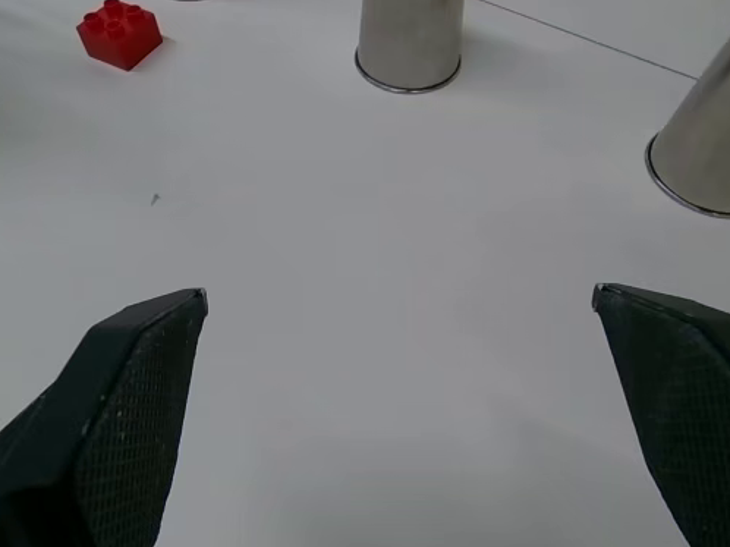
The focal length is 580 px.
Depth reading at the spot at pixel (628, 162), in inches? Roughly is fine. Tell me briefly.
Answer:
11 in, roughly.
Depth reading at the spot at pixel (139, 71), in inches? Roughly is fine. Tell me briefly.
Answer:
12 in, roughly.
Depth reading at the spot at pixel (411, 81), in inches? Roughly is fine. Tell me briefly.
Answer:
12 in, roughly.
